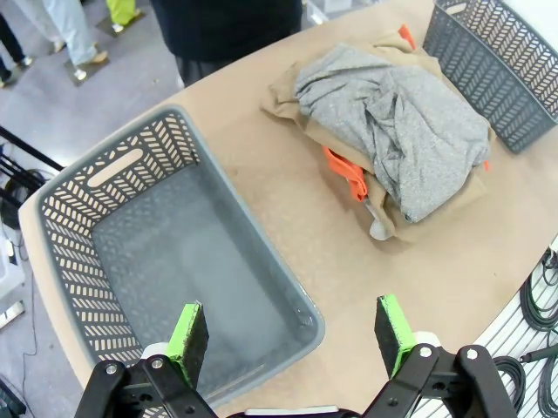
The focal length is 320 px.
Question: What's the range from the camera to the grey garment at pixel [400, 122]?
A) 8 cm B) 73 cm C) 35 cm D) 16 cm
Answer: C

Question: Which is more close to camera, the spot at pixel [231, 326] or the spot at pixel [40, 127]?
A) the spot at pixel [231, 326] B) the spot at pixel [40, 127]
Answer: A

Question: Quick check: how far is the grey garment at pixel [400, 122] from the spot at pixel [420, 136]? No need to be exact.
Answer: 3 cm.

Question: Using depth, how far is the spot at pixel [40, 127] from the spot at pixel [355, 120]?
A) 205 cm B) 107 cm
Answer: A

